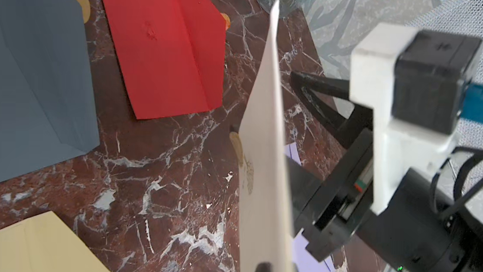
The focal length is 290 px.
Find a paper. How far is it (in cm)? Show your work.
Pixel: (167, 24)
Endpoints: (110, 32), (213, 4)
Apparent size = √((213 - 110)² + (32 - 4)²) = 107 px
True size ≈ 14.6 cm
Distance = focal length × true size / apparent size = 290 × 14.6 / 107 = 39.6 cm
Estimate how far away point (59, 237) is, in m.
0.234
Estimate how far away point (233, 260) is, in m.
0.367
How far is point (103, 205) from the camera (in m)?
0.275
